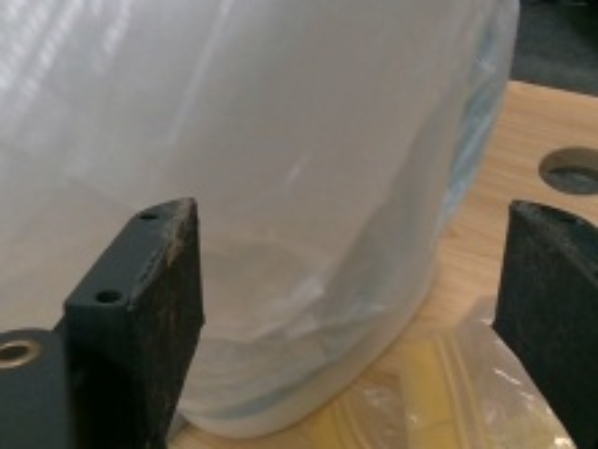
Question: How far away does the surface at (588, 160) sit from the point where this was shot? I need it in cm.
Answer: Around 39.2 cm.

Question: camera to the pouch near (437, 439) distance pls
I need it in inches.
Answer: Around 9.3 in.

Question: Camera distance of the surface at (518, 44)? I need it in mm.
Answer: Around 1645 mm.

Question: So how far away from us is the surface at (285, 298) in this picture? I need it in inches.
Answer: Around 7.2 in.

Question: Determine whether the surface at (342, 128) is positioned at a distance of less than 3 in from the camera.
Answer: No.

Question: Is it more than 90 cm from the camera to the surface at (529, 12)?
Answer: Yes.

